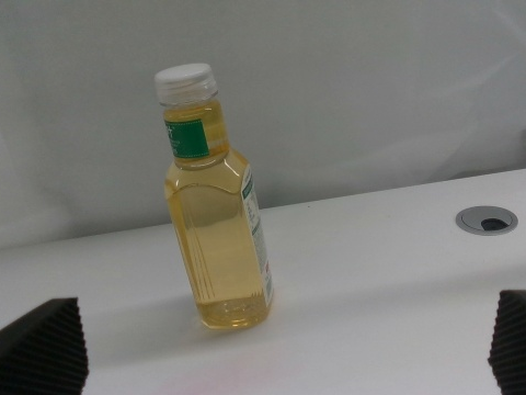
If I wanted my jaws lined up with the upright yellow bottle, how far would I slide sideways?
1. 5 cm to the left
2. 5 cm to the right

1. 5 cm to the left

Tool tip moves 10 cm along its heading. Still short of the upright yellow bottle afterwards?
1. No
2. Yes

2. Yes

